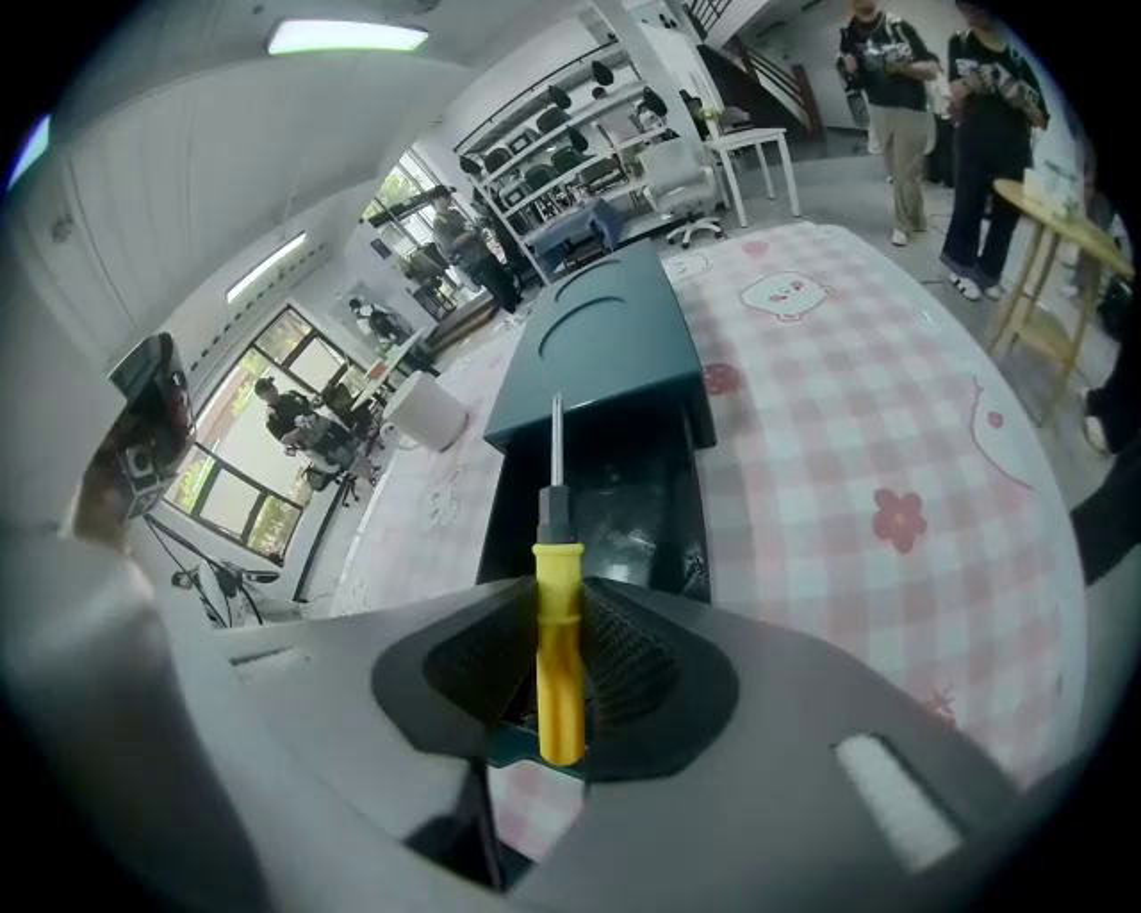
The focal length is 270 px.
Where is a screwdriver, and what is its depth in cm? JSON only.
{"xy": [557, 644], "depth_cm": 8.8}
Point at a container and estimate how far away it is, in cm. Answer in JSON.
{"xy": [615, 510], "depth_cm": 17.3}
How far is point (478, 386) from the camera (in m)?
0.428
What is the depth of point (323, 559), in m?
3.085
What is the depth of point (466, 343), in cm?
378.5
